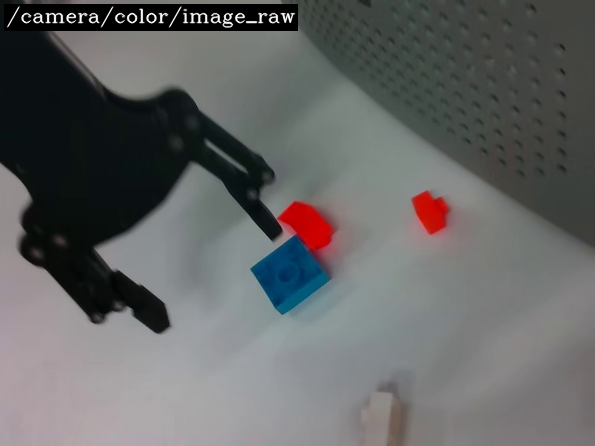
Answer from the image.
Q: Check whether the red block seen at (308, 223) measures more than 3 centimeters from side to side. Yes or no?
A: no
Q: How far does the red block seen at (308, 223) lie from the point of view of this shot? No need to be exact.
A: Somewhere near 31 centimeters.
